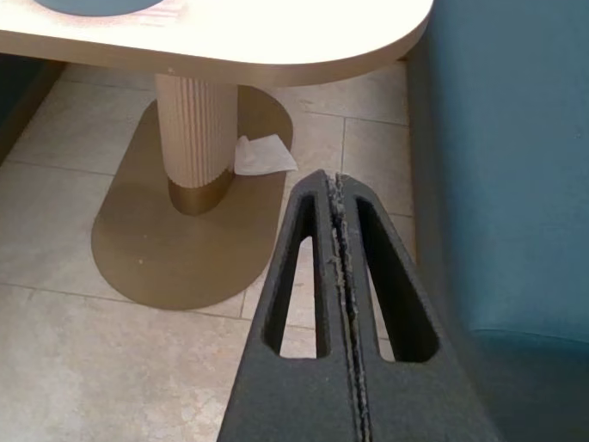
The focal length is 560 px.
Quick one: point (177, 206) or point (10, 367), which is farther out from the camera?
point (177, 206)
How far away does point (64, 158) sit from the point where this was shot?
131.1 centimetres
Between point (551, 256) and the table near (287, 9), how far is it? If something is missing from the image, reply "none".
45.8 centimetres
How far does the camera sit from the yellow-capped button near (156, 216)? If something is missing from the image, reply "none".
none
